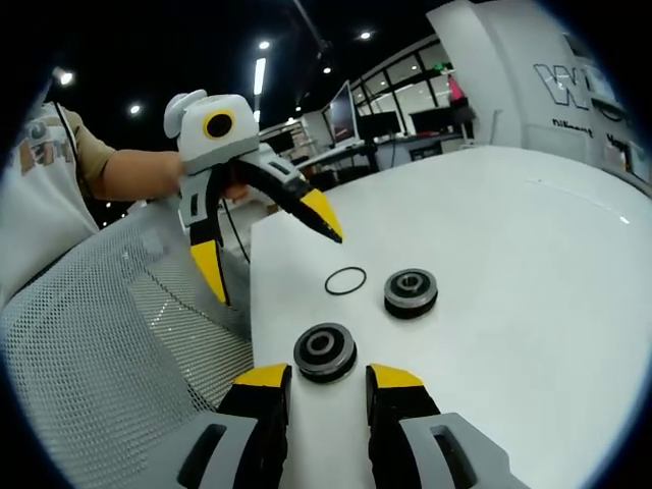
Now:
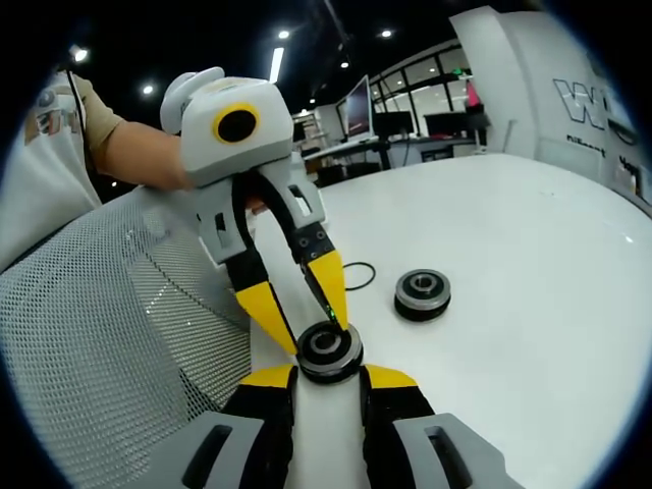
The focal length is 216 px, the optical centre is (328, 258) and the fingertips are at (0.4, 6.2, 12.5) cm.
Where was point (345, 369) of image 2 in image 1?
[339, 367]
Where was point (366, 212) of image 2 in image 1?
[355, 217]
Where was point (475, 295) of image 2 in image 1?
[462, 290]
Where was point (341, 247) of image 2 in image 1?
[333, 254]
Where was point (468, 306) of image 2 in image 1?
[456, 300]
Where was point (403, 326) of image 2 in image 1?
[394, 324]
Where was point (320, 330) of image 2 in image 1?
[315, 333]
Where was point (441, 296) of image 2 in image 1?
[428, 293]
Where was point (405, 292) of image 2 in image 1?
[393, 293]
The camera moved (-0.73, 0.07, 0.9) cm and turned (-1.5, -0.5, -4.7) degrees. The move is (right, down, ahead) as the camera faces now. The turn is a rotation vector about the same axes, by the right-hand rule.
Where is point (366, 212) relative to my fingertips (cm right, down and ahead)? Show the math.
Match in image 1: (355, 217)
Lens distortion: small
With the camera's turn undone = (355, 217) rotated by (1.5, 0.5, 4.7) degrees = (361, 214)
Parallax in x = 361 - 366 = -5 px, too small to triangulate
Estimated depth ≈ 34.7 cm
Right of the camera ≈ 6.2 cm
Down from the camera ≈ -7.6 cm
Offset = (right, down, depth) - fingertips = (6.2, -7.6, 34.7) - (0.4, 6.2, 12.5) = (5.8, -13.8, 22.2) cm
Between the fingers? no
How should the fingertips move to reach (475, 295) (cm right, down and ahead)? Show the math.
Match in image 1: (462, 290)
Lens distortion: too large to triangulate
Estimated depth ≈ 14.1 cm
Right of the camera ≈ 11.6 cm
Down from the camera ≈ 3.0 cm
Offset = (right, down, depth) - fingertips = (11.6, 3.0, 14.1) - (0.4, 6.2, 12.5) = (11.2, -3.2, 1.6) cm
Between the fingers? no
